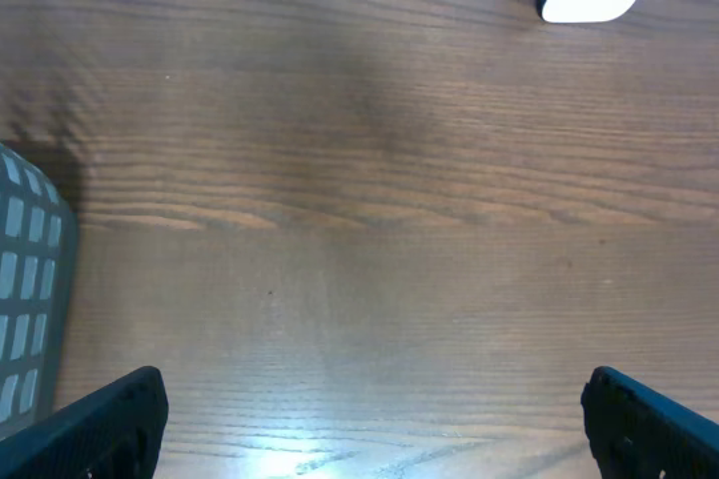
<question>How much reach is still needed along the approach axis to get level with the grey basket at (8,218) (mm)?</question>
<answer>157mm</answer>
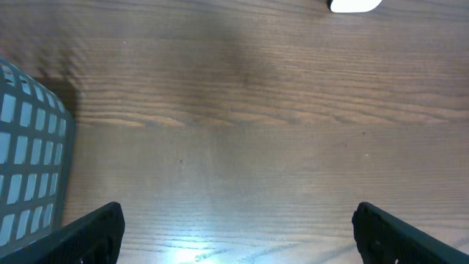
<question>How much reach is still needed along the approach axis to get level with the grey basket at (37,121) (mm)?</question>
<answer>157mm</answer>
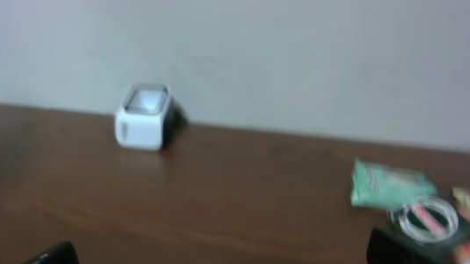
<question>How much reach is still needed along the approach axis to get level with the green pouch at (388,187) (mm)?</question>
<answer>267mm</answer>
